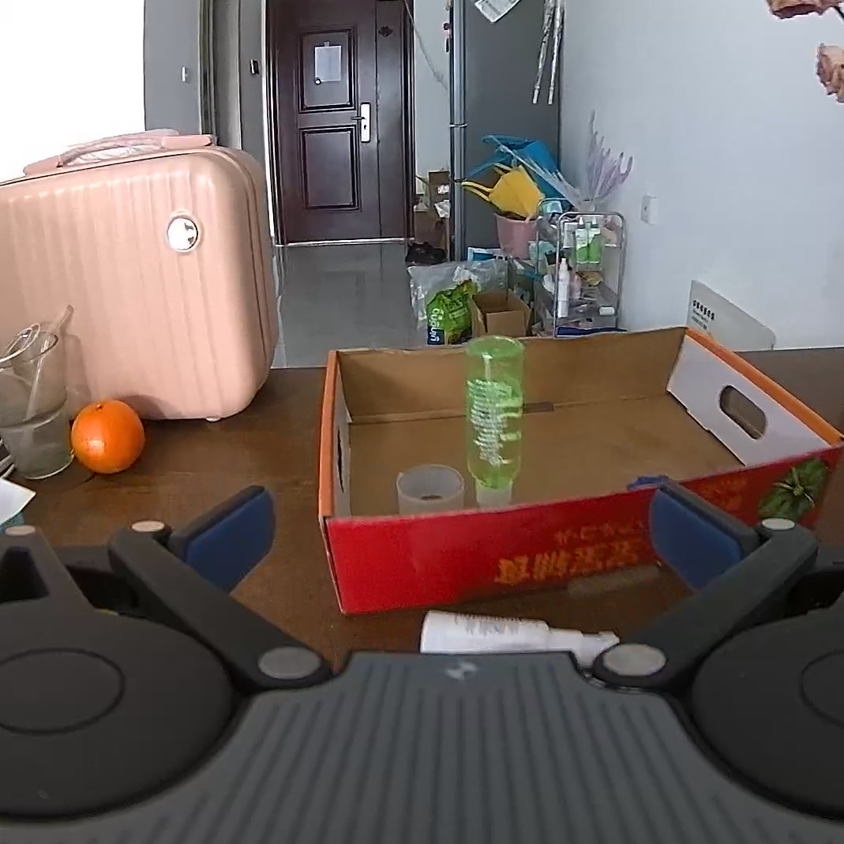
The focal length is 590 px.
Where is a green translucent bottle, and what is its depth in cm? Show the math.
Position in the image: (496, 358)
Edges: (466, 422), (521, 422)
Apparent span = 521 - 466 = 55 px
True span ≈ 3.2 cm
Distance from the camera = focal length * true span / apparent span = 590 * 3.2 / 55 = 34.3 cm
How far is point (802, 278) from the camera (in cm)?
106.6
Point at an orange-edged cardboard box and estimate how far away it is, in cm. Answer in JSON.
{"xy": [618, 409], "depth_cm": 53.0}
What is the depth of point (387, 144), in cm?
453.5
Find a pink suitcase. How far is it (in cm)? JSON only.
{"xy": [158, 252], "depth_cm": 42.6}
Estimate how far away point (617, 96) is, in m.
2.063
